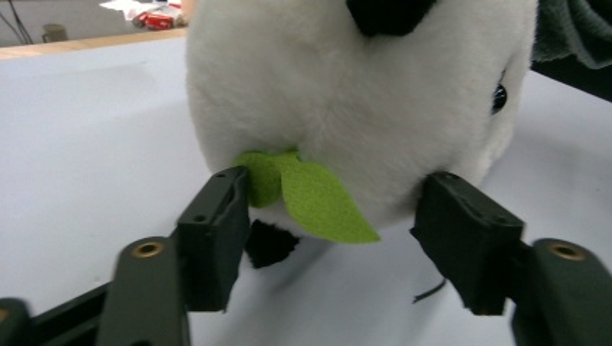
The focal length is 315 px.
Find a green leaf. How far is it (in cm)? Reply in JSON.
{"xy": [318, 197], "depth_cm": 11.0}
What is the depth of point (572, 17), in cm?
18.7
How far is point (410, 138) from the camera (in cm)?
10.5
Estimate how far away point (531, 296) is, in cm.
6.1
